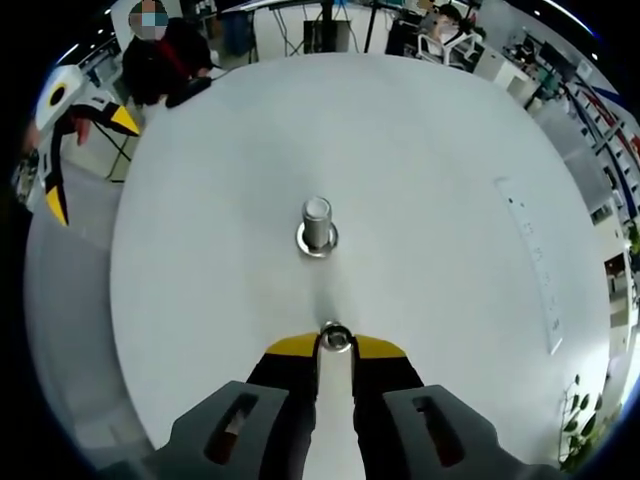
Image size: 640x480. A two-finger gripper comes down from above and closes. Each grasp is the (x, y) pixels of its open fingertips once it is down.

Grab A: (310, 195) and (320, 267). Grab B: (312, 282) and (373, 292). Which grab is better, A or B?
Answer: A

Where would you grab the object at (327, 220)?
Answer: [[290, 229], [343, 227]]

